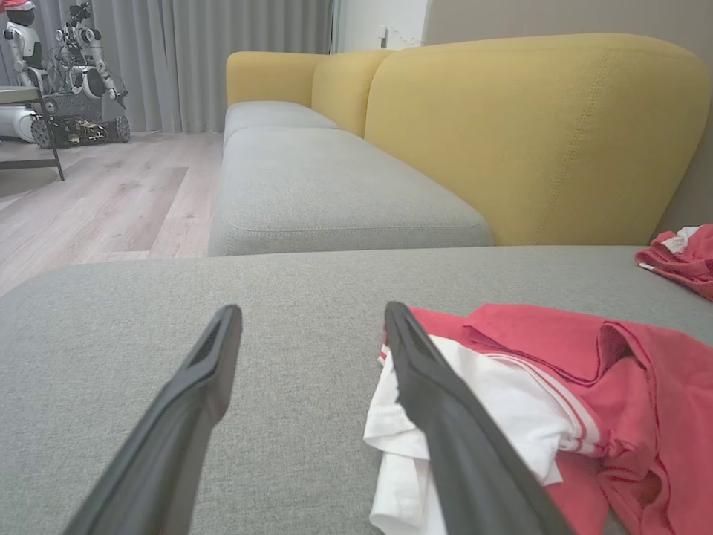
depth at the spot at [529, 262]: 0.500 meters
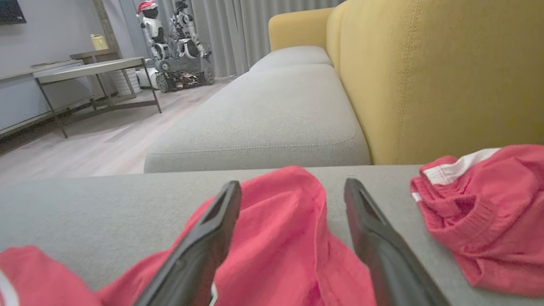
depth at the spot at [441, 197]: 0.240 meters
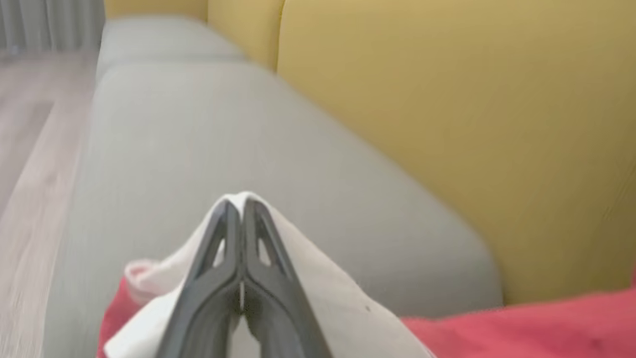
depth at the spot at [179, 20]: 2.106 meters
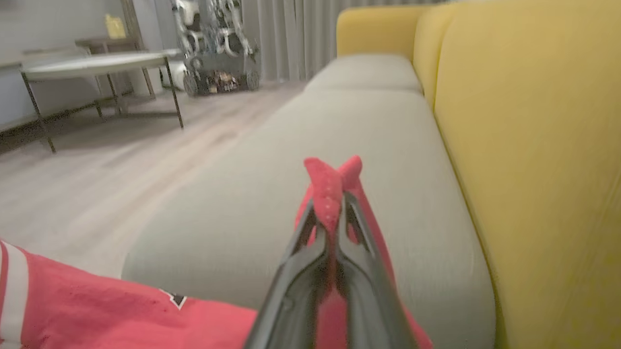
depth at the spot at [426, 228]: 0.496 meters
